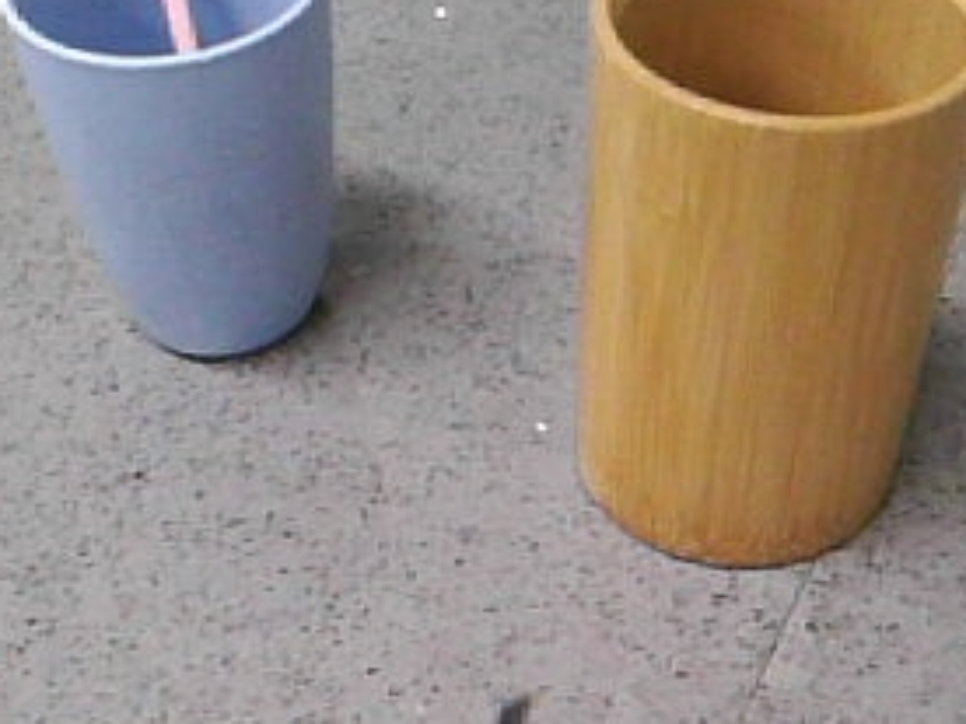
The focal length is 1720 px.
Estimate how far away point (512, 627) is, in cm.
40.5
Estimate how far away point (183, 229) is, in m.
0.424
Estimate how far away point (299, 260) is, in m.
0.453
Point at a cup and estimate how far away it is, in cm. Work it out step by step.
Pixel: (180, 117)
Edge pixels: (47, 124), (330, 117)
Span in pixels = √((330 − 47)² + (124 − 117)²) = 283 px
Actual span ≈ 6.9 cm
Distance = focal length × actual span ÷ span in pixels = 1720 × 6.9 ÷ 283 = 41.9 cm
